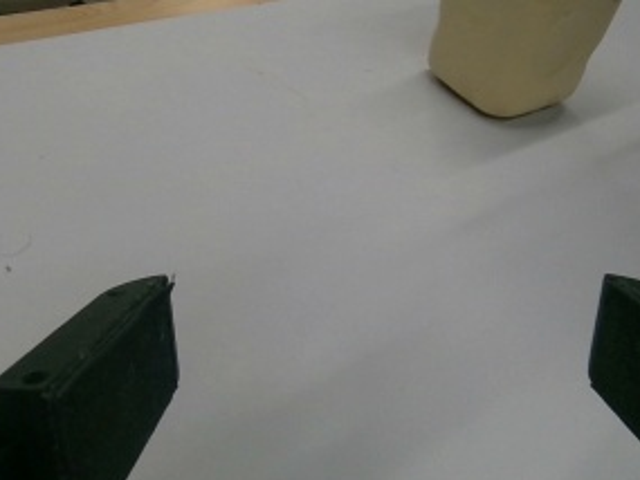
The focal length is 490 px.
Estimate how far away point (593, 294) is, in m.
0.219
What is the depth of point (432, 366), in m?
0.187
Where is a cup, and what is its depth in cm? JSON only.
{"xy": [519, 50], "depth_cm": 26.7}
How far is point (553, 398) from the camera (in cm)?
18.3
